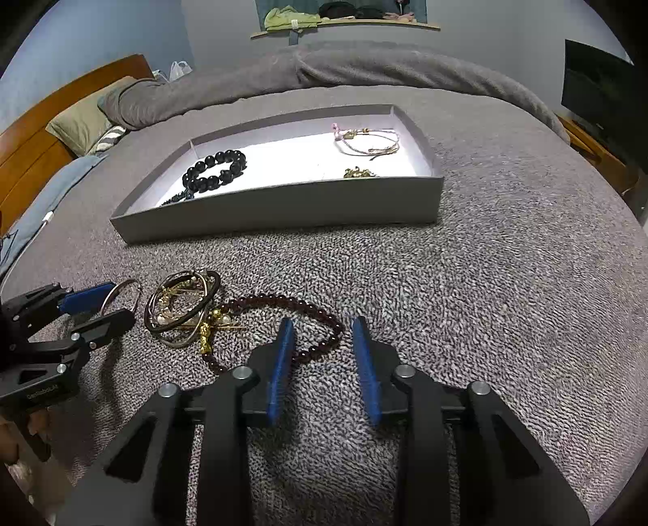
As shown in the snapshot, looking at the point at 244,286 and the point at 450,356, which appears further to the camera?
the point at 244,286

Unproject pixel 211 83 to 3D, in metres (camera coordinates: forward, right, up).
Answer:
(0.654, -0.394, 0.653)

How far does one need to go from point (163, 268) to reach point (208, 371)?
0.097m

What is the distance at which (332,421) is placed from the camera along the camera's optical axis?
0.097 m

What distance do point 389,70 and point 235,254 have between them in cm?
66.0

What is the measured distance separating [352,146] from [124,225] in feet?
0.823

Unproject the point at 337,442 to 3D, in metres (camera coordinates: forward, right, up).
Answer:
(0.090, 0.007, -0.079)

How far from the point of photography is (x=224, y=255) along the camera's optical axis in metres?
0.166

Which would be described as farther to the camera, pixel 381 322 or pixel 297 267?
pixel 297 267

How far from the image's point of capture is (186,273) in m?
0.148

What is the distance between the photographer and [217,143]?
0.305m

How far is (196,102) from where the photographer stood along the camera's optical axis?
67.6 centimetres

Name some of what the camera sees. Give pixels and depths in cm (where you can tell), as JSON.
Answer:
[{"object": "dark red bead bracelet", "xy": [283, 302]}, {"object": "grey tray", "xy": [283, 211], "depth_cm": 16.2}]

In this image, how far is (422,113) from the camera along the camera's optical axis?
13.21 inches

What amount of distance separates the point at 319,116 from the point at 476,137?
214 millimetres

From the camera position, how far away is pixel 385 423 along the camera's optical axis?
0.203 feet

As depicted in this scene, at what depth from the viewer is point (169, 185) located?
0.269 m

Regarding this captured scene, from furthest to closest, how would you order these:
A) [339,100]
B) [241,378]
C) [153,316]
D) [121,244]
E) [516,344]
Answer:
[339,100] > [121,244] > [153,316] > [516,344] > [241,378]
